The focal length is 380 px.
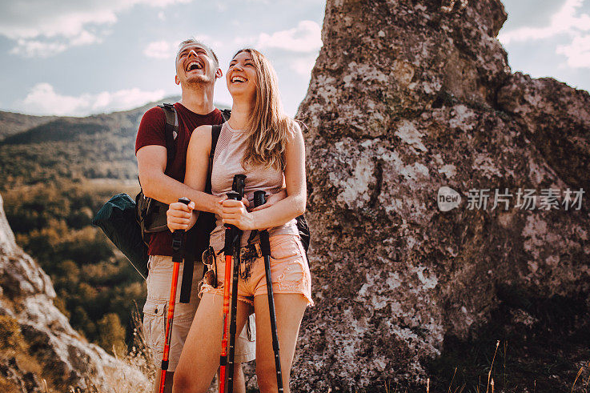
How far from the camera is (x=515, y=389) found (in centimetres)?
329

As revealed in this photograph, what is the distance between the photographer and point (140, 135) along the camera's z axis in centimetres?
261

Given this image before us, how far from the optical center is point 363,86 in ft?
13.4

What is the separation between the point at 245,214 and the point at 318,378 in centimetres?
189

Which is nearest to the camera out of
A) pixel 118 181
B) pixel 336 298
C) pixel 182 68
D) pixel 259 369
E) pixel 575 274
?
pixel 259 369

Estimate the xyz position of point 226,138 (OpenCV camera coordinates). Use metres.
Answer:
(-0.45, -0.39, 2.51)

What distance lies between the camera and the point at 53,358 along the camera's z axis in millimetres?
5111

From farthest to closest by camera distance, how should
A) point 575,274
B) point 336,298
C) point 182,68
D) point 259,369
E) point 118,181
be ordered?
point 118,181, point 575,274, point 336,298, point 182,68, point 259,369

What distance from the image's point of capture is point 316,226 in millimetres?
3723

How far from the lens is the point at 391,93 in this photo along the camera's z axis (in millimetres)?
4110

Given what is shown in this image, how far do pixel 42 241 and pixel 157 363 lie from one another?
54091 mm

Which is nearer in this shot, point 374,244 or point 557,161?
point 374,244

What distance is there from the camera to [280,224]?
2284 mm

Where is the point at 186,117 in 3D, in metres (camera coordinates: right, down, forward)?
(-0.81, -0.59, 2.85)

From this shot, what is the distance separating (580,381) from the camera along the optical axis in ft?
11.2

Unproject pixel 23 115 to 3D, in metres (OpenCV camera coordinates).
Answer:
(-52.69, -15.69, 73.85)

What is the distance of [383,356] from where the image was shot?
11.1ft

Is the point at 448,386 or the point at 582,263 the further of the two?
the point at 582,263

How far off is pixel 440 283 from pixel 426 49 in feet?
8.46

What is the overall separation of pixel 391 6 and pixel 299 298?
3.60m

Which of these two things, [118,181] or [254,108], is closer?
[254,108]

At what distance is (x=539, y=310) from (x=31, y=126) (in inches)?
3437

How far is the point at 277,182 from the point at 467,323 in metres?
2.67
